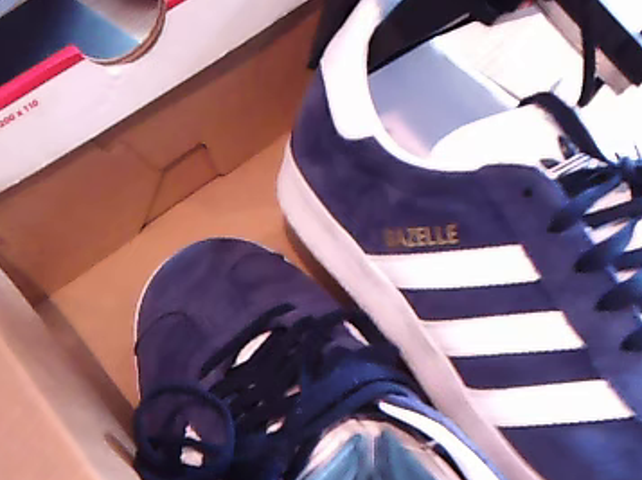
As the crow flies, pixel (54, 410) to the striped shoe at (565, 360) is 16.0cm.
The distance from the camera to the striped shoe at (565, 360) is 26.1cm.
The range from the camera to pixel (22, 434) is 24.1cm.
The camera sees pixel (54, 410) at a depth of 24.2cm.
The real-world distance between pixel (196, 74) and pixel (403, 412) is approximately 20.1cm.
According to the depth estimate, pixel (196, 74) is 37.8cm from the camera.
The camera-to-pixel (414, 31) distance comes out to 29.7cm.
